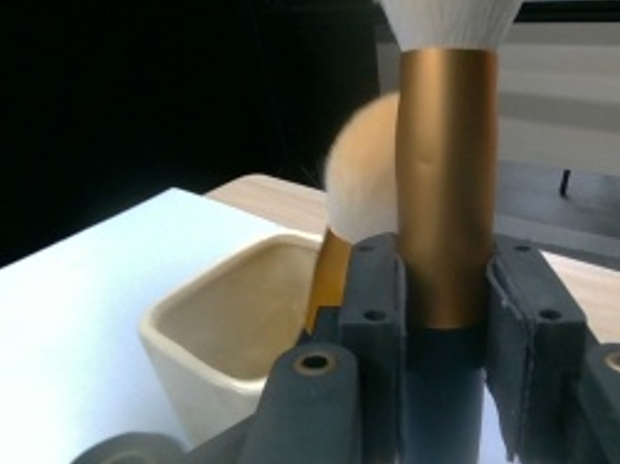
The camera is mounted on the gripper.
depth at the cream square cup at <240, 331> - 9.8 in
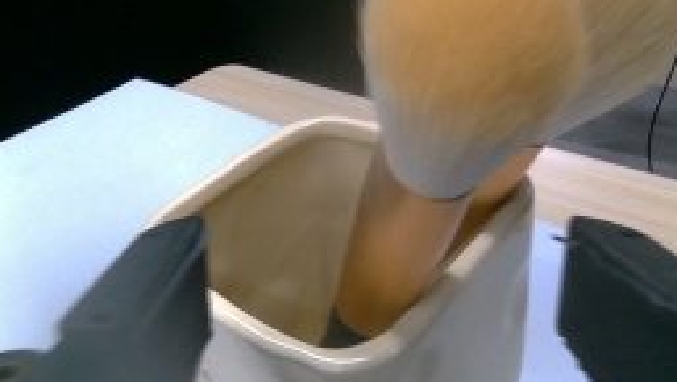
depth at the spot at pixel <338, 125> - 7.0 in
